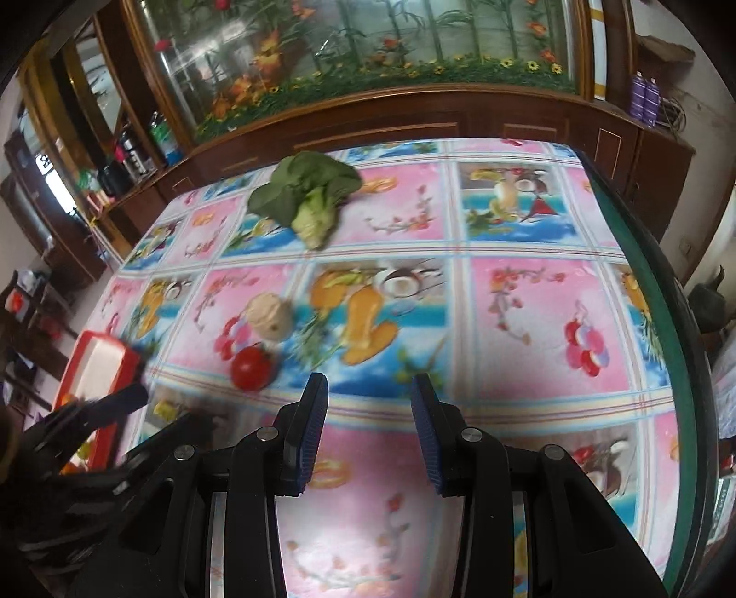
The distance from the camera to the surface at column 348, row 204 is 0.310 meters.
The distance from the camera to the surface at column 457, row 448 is 0.073 meters.
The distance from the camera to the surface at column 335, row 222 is 0.298 meters.
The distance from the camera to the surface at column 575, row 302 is 0.178 meters.
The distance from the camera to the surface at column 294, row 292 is 0.247 meters.
